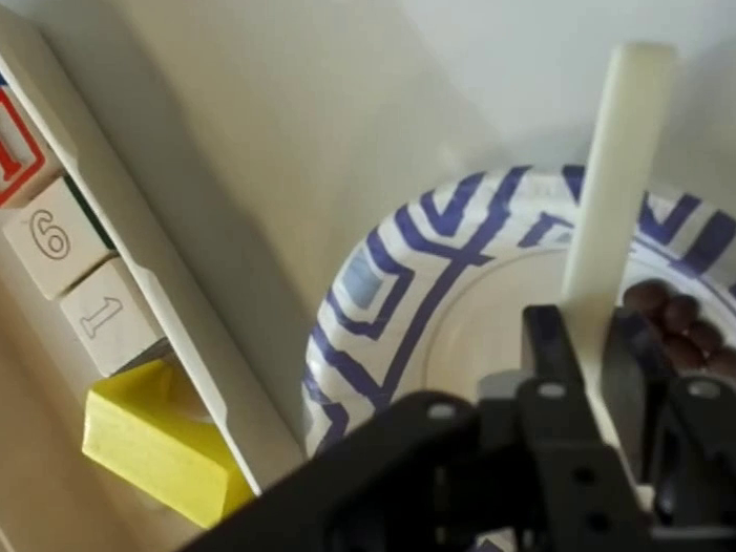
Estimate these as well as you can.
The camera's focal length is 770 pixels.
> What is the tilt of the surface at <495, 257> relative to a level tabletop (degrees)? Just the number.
60
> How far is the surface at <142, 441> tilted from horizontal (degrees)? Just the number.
5
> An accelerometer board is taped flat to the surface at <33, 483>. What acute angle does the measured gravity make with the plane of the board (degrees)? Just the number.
22
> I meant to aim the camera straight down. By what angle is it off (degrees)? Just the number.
34
